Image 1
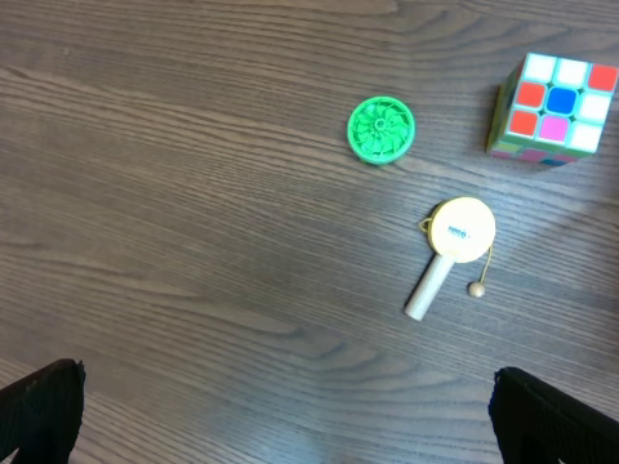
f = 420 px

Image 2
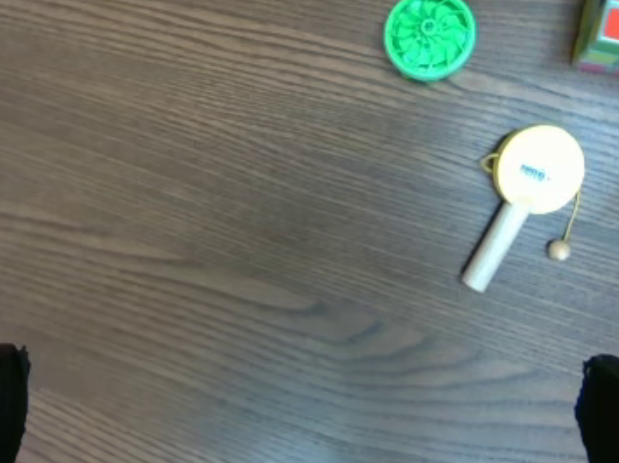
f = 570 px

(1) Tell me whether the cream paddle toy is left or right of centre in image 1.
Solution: Right.
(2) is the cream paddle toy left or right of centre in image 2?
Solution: Right.
